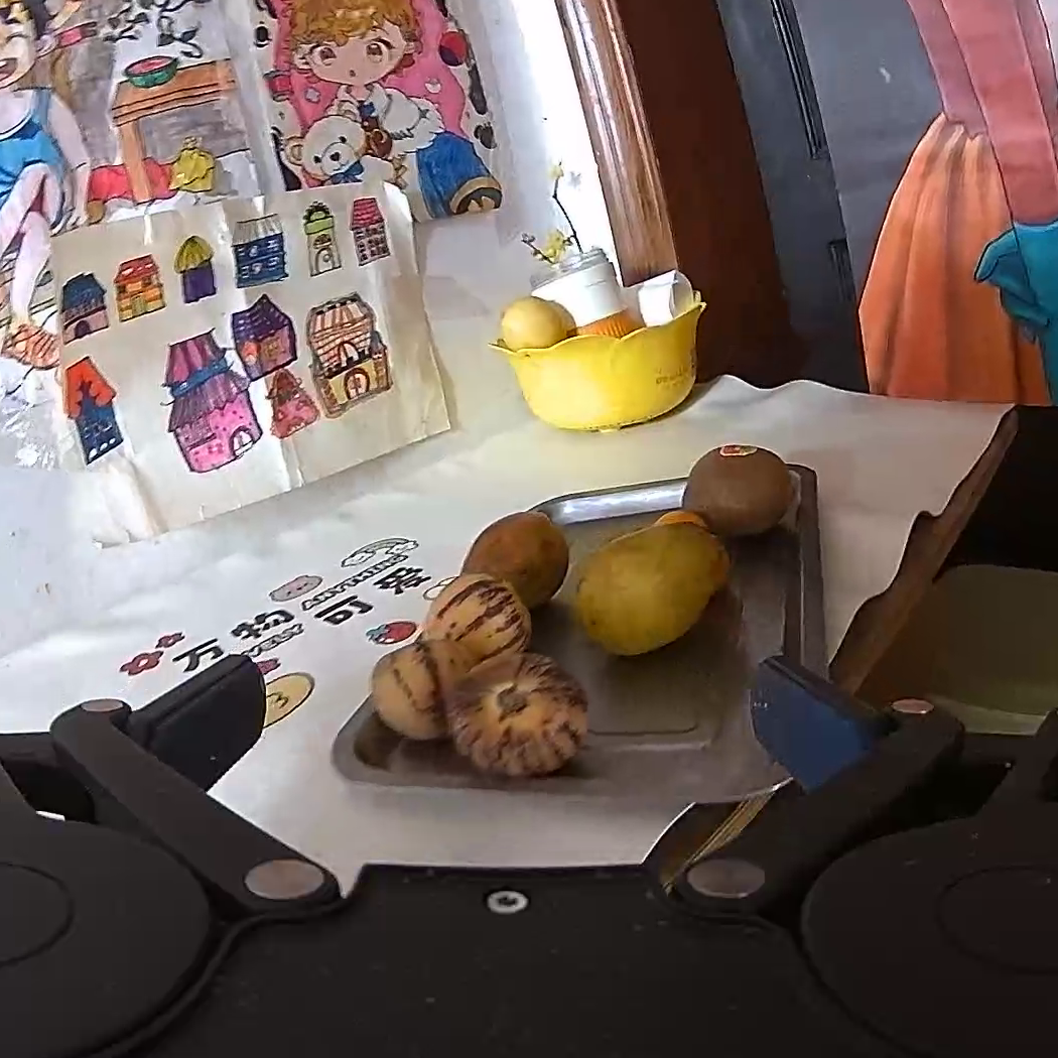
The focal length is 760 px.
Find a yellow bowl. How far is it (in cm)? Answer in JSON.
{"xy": [585, 384], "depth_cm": 66.8}
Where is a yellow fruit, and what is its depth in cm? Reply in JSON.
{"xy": [518, 716], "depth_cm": 26.2}
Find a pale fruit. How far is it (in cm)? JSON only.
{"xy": [529, 324], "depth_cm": 65.6}
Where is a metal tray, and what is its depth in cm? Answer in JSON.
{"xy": [669, 716], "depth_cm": 29.0}
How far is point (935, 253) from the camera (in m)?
0.751
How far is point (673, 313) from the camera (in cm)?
69.6
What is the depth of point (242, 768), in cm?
32.1
